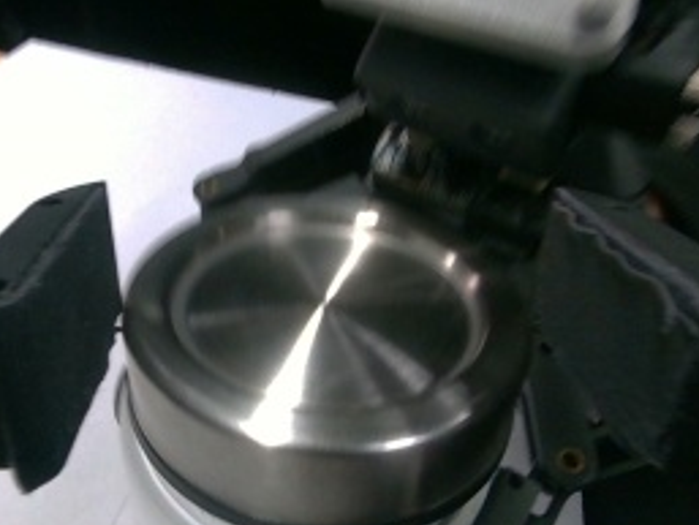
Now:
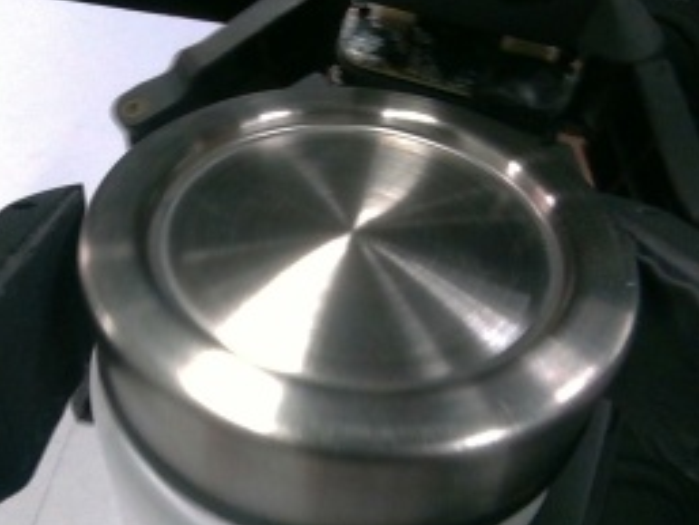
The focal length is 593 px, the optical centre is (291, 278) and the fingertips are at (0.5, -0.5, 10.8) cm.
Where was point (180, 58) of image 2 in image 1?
[248, 155]
